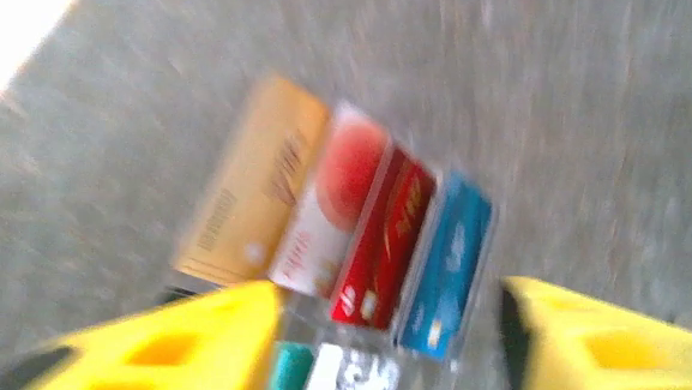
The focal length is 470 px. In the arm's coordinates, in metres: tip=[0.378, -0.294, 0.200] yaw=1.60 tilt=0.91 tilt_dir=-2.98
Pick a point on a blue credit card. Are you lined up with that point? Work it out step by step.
Blue credit card: pixel (438, 307)
Spot straight below the gripper: (444, 333)
Error right in the picture: about -0.002 m
Error up in the picture: about 0.012 m
Picture right, in the arm's axes = (cos(yaw), sin(yaw)) = (cos(1.60), sin(1.60)) = (-0.029, 1.000)
Picture up, in the arm's axes = (-sin(yaw), cos(yaw)) = (-1.000, -0.029)
Move = error right * picture right + error up * picture up = -0.002 * (-0.029, 1.000) + 0.012 * (-1.000, -0.029) = (-0.012, -0.002) m
Target = tip + move = (0.378, -0.294) + (-0.012, -0.002) = (0.366, -0.296) m
Distance to move = sqrt((-0.012)^2 + (-0.002)^2) = 0.012 m
Lined up (within 0.02 m)? 0.012 < 0.02, so yes
